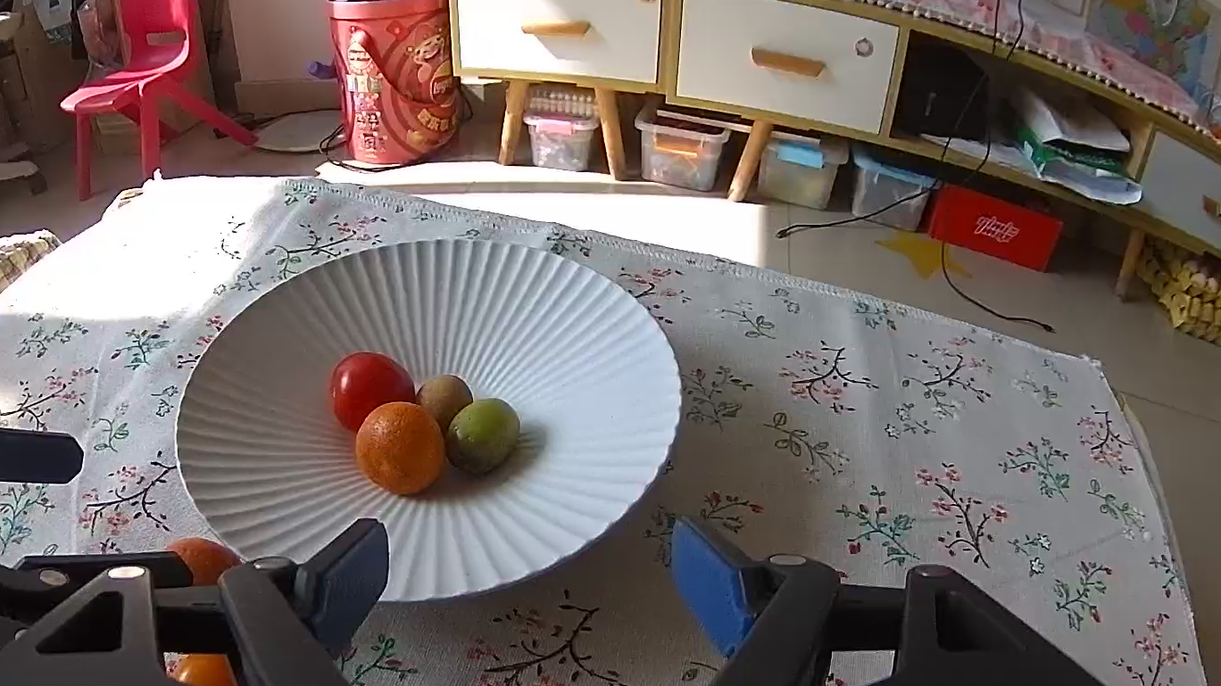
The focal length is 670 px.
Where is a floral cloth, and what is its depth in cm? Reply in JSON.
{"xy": [937, 449], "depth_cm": 29.2}
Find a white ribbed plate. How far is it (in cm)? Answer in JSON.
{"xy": [589, 306], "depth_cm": 31.1}
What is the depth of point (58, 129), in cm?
154.4
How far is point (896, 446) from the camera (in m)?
0.294
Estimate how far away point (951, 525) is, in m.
0.256
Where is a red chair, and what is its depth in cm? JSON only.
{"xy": [143, 65], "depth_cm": 122.5}
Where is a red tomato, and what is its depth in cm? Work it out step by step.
Position in the image: (370, 388)
Endpoints: (331, 404), (404, 367)
Span in pixels = sqrt((404 - 331)^2 + (404 - 367)^2) = 82 px
Actual span: about 3.5 cm
Distance = focal length * actual span / span in pixels = 670 * 3.5 / 82 = 28.6 cm
